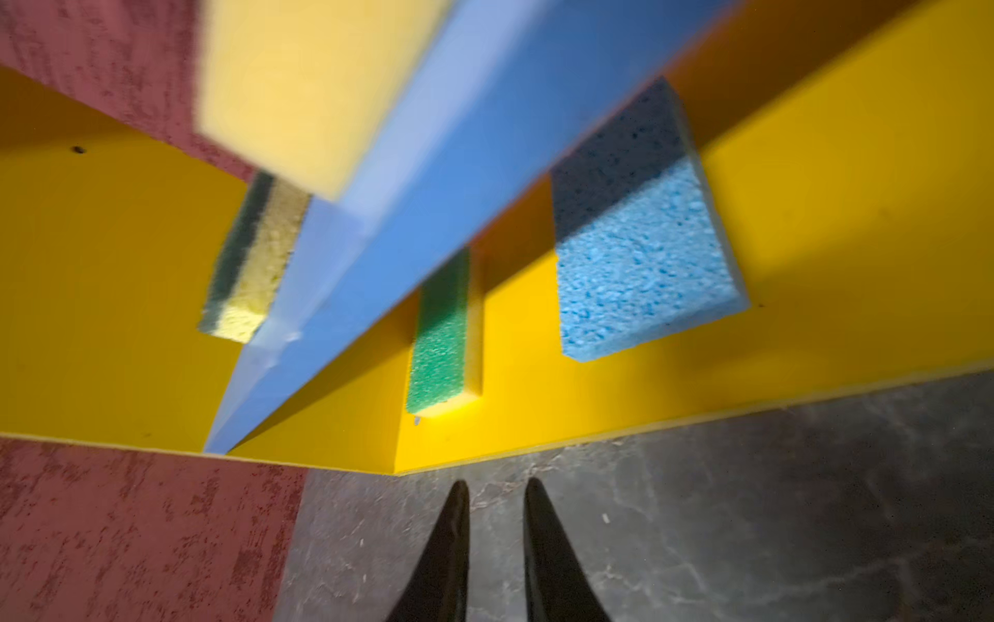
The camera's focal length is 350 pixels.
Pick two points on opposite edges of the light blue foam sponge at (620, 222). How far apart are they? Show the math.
Physical size ≈ 7.6 cm
Edge pixels: (556, 245), (709, 192)
Size in the image = √((709 - 556)² + (245 - 192)²) = 162 px
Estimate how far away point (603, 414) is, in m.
0.159
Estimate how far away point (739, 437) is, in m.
0.127
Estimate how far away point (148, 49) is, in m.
0.352
